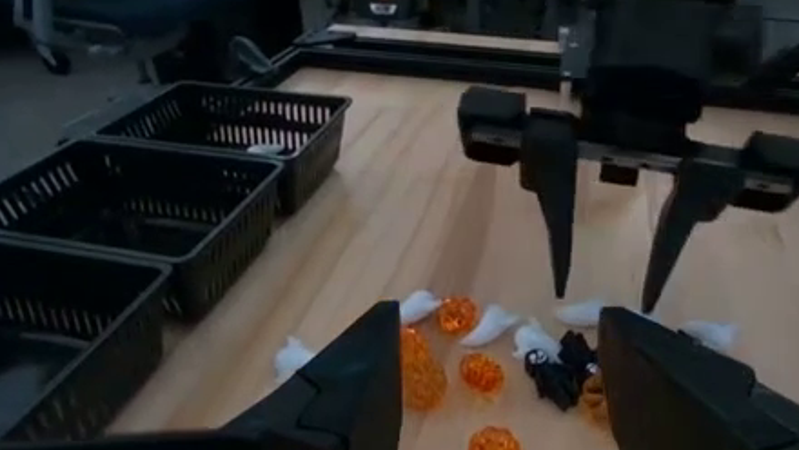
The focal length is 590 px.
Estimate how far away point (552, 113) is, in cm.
30.3
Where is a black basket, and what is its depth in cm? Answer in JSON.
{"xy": [171, 205], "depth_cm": 40.6}
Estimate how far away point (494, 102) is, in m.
0.303
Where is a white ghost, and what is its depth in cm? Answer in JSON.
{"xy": [498, 320], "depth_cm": 32.1}
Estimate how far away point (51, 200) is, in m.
0.368
